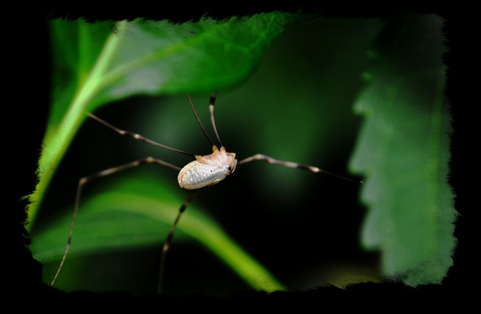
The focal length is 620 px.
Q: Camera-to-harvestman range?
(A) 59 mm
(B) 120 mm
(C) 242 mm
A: (A)
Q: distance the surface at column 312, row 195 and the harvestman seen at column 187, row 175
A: 17 mm
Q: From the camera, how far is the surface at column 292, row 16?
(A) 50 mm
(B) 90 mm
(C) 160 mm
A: (A)
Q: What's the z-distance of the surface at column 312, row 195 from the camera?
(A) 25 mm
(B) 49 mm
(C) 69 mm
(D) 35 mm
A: (C)
